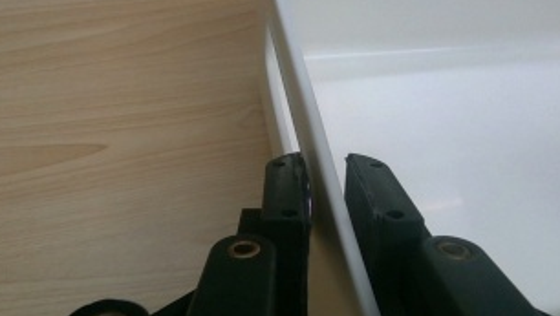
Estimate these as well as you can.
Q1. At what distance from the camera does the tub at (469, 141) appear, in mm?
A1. Approx. 202 millimetres

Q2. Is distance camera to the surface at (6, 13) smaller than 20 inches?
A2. Yes

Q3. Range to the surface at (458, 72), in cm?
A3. Approx. 22.6 centimetres

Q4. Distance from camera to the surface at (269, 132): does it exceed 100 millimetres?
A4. Yes

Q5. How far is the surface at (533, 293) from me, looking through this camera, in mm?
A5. Approx. 162 millimetres

